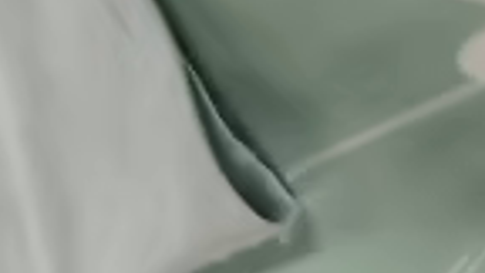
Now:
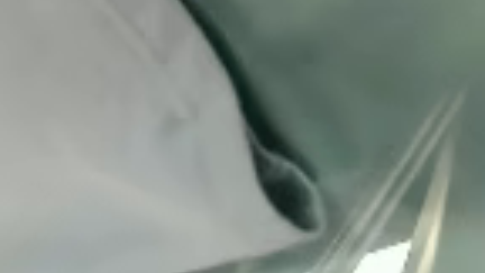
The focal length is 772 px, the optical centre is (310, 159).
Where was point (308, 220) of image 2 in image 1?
moved
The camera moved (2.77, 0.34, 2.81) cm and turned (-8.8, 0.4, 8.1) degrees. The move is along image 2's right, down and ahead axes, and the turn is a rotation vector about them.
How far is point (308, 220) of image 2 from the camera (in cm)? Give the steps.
Same point in image 1: it moved, so can't triangulate
Depth by eye ≈ 22.1 cm
